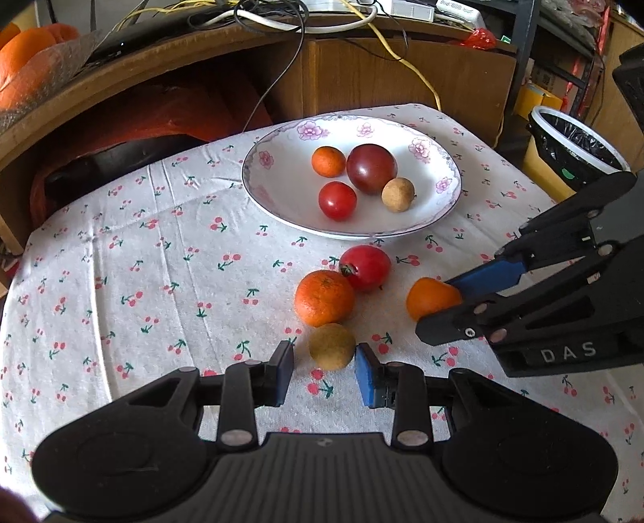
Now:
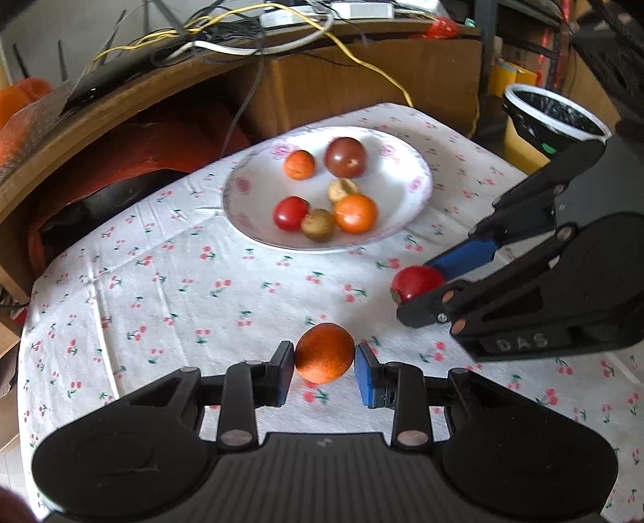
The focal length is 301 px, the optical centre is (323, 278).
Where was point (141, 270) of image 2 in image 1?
[144, 233]
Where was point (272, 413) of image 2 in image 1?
hidden
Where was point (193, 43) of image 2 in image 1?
[234, 12]
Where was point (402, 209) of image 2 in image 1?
[428, 206]
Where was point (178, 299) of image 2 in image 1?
[182, 268]
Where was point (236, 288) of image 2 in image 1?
[245, 263]
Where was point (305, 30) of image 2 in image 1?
[348, 17]
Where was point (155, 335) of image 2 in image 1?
[152, 302]
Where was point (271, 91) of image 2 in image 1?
[303, 72]
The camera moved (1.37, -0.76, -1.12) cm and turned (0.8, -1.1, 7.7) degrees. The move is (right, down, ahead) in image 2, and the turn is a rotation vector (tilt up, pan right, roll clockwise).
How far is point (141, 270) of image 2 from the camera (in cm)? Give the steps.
Match in image 1: (144, 233)
Lens distortion: too large to triangulate
Depth by eye ≈ 23.6 cm
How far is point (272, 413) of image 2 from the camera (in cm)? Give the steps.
Match in image 1: hidden, so can't triangulate
Depth by eye ≈ 16.1 cm
